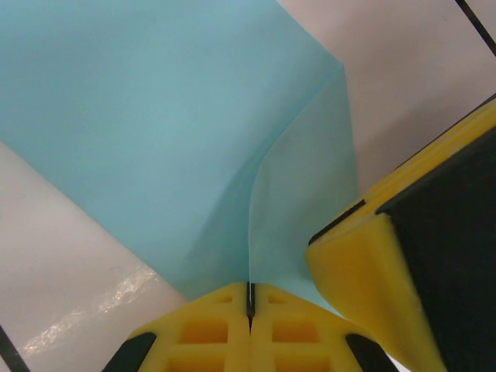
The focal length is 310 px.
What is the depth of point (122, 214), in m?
0.10
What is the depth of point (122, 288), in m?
0.09
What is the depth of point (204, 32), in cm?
10.6
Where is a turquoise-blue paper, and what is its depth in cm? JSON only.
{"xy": [188, 120], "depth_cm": 10.1}
